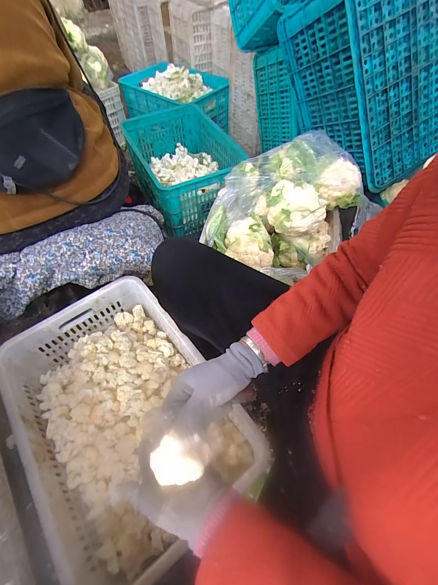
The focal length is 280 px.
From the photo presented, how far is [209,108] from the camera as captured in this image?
142.1cm

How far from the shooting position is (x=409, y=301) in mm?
174

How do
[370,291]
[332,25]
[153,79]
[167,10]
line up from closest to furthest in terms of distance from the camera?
1. [370,291]
2. [332,25]
3. [153,79]
4. [167,10]

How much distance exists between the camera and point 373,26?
621 millimetres

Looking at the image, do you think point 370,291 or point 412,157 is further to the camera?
point 412,157

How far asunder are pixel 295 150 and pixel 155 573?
0.949 metres

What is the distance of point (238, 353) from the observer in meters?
0.352

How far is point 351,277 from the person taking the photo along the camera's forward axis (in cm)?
33.7

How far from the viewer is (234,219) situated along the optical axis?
0.792 m

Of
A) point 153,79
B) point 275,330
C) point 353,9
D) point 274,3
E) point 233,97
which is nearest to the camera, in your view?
point 275,330

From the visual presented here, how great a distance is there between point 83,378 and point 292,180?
0.754 metres

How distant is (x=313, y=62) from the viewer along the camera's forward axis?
0.749m

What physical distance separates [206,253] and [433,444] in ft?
1.332

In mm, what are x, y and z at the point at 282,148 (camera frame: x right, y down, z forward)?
(186, -422, 822)

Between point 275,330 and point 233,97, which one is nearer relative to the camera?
point 275,330

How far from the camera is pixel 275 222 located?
0.767 meters

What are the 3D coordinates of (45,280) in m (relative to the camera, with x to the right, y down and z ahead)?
(-0.384, -0.026, 0.605)

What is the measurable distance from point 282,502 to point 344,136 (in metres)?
0.889

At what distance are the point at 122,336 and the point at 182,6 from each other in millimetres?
2317

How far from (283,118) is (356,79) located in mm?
429

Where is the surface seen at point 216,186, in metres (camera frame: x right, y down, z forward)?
(-0.010, -0.415, 1.093)

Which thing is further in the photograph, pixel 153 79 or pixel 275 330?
pixel 153 79

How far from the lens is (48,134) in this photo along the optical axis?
1.683 ft
